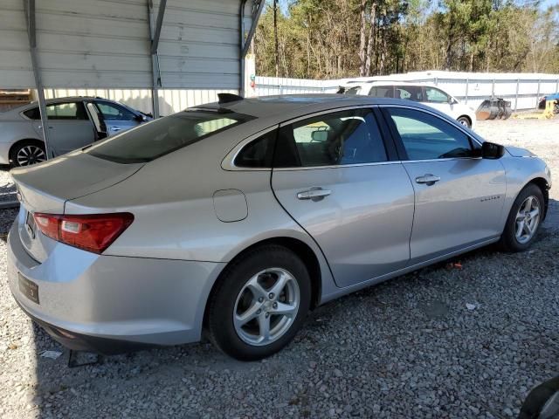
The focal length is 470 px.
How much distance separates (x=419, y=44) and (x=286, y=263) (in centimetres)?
4491

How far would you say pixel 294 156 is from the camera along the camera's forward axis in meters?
2.96

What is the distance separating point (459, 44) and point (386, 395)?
151 feet

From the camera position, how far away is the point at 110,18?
19.4 feet

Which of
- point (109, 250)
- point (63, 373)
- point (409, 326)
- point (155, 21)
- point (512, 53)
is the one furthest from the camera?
point (512, 53)

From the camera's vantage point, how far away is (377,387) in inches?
104

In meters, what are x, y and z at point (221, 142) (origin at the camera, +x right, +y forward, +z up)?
(-0.34, 2.76, 0.39)

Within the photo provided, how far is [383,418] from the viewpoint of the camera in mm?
2396

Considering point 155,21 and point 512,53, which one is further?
point 512,53

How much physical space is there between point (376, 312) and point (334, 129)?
1.37 m

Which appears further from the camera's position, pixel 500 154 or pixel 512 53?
pixel 512 53

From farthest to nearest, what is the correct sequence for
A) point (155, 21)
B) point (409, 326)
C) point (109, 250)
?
1. point (155, 21)
2. point (409, 326)
3. point (109, 250)

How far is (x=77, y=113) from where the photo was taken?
30.0ft

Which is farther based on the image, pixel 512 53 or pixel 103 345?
pixel 512 53

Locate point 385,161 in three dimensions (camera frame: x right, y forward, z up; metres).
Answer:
(0.76, 3.37, 0.34)

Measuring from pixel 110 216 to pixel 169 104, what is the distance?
12.2m

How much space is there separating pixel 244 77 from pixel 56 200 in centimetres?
520

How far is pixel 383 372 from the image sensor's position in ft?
9.07

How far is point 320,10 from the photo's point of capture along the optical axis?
121ft

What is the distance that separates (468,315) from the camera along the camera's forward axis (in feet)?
11.3

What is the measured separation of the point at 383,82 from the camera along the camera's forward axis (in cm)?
1591

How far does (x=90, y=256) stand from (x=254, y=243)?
0.85m

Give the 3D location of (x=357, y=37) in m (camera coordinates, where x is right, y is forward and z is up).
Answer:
(6.35, 38.44, 14.01)
